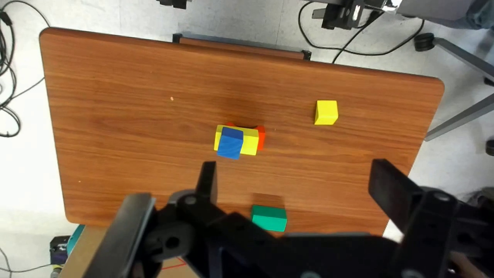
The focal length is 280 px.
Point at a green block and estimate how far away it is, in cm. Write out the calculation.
Position in the image: (268, 216)
Edges: (251, 216), (287, 220)
Size in pixels = sqrt((287 - 251)**2 + (220 - 216)**2) = 36 px
Physical size ~ 6.3 cm
Distance = focal length * physical size / size in pixels = 280 * 6.3 / 36 = 49.0 cm
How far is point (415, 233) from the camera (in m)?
0.09
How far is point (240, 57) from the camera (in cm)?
40.7
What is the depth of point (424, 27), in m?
1.07
